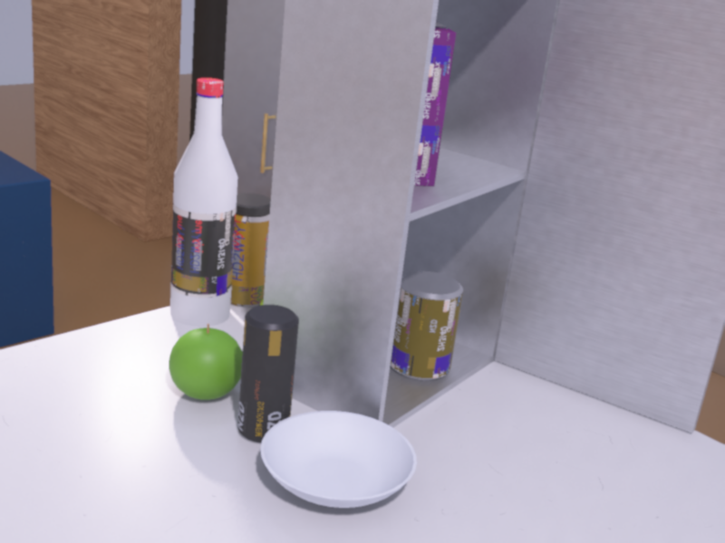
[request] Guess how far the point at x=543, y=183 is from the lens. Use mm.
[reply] 1055 millimeters.
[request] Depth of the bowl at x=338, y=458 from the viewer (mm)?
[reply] 917 millimeters.
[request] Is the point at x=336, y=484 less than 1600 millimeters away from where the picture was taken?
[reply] Yes.
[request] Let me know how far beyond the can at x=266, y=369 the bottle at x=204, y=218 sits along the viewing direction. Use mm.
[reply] 207 millimeters.
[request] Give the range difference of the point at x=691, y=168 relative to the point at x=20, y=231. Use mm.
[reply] -1503 millimeters.
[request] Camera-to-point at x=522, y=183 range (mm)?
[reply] 1065 millimeters.
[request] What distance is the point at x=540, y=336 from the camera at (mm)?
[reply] 1110 millimeters.
